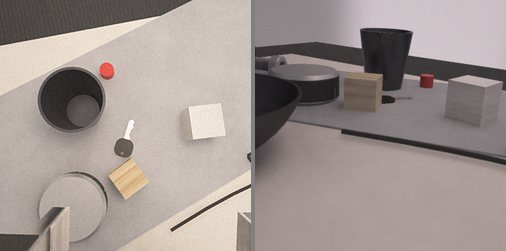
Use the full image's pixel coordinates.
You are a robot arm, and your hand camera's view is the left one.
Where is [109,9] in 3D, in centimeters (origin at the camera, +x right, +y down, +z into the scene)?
(-6.9, -51.4, 108.8)

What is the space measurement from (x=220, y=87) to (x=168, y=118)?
0.093m

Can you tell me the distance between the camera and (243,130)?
1.148 feet

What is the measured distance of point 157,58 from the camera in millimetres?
360

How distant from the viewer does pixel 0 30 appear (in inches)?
42.28

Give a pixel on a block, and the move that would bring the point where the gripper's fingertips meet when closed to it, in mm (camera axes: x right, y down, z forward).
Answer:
(128, 178), offset (-12, 7, 167)

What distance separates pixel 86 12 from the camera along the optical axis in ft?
3.563

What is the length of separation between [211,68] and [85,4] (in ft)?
2.983

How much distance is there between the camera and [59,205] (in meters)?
0.303

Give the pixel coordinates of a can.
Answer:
[80,201]

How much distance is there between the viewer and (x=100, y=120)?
1.147 feet

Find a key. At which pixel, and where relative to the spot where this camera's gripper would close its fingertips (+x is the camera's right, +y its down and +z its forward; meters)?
[125,143], offset (-0.016, -0.034, 0.205)

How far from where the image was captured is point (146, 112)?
1.153ft

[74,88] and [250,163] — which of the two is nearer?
[74,88]

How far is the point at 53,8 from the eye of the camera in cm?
108.6

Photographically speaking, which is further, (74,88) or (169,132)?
(169,132)

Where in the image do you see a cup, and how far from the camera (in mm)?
(71,99), 349 mm

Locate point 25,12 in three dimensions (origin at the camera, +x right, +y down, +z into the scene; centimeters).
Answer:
(-42.9, -49.0, 108.3)

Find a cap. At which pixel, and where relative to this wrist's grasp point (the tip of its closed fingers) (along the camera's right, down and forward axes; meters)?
[106,70], offset (-0.041, -0.135, 0.201)

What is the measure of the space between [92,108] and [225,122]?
194 millimetres

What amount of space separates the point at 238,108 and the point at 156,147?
13.6cm
